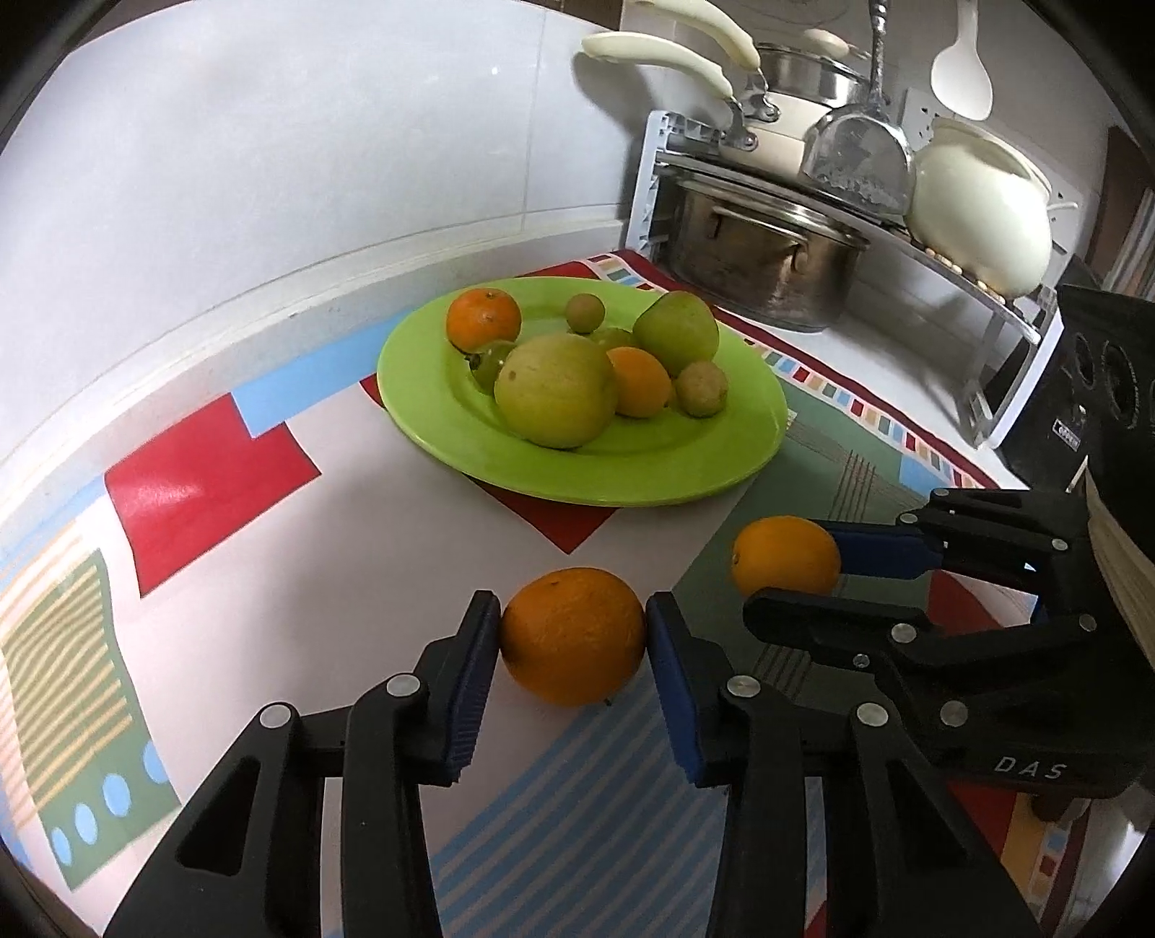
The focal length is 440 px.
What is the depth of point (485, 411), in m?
0.202
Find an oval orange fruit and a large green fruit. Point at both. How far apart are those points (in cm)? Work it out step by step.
Oval orange fruit: at (639, 382), depth ≈ 19.8 cm
Large green fruit: at (554, 389), depth ≈ 16.5 cm
Difference across the image ≈ 4.0 cm
Depth difference = 19.8 - 16.5 = 3.3 cm
Distance = √(difference across the image² + depth difference²) = √(4.0² + 3.3²) = 5.2 cm
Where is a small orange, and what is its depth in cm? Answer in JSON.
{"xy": [484, 317], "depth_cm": 22.1}
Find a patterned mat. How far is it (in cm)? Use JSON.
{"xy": [216, 491], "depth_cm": 15.5}
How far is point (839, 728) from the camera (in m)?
0.064
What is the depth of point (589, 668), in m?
0.101
